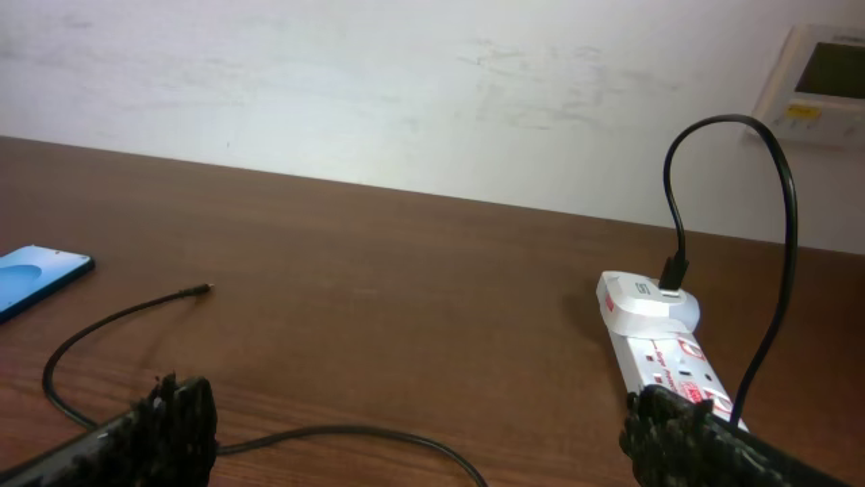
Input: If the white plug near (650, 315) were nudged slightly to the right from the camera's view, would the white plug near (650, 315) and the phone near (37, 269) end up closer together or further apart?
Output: further apart
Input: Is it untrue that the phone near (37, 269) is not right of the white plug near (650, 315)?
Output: no
